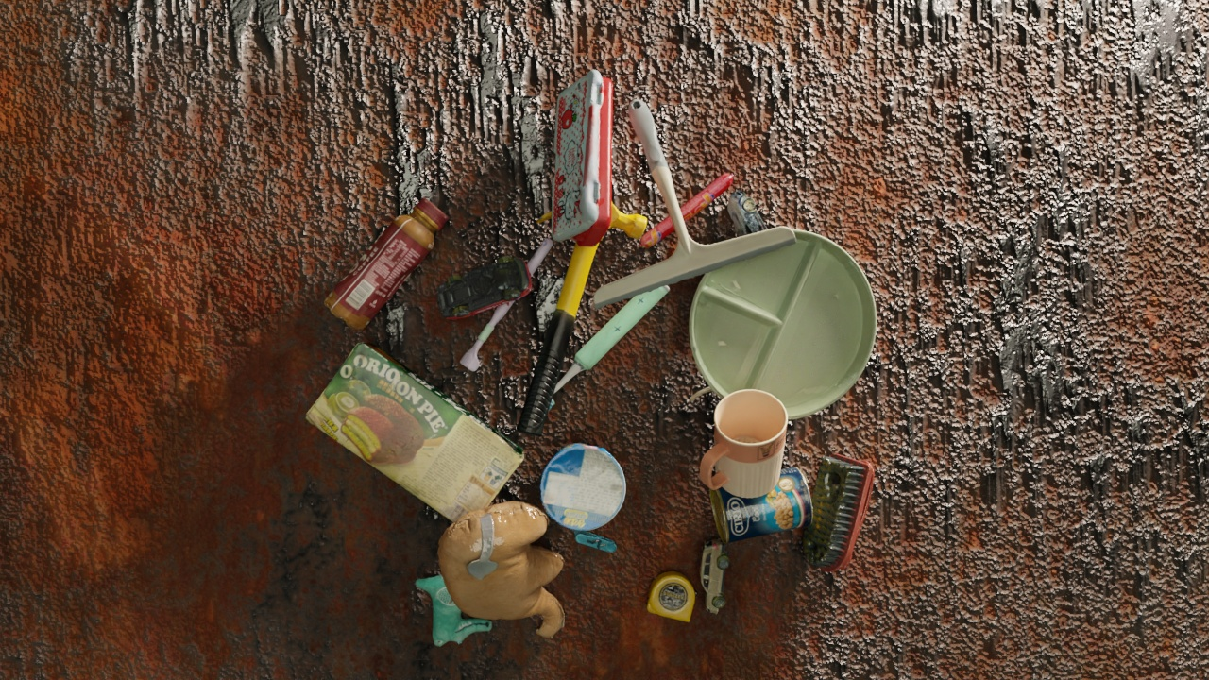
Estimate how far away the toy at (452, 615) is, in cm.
107.0
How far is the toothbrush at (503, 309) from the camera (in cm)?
106.9
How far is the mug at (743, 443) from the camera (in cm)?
101.0
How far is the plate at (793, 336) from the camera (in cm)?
104.5
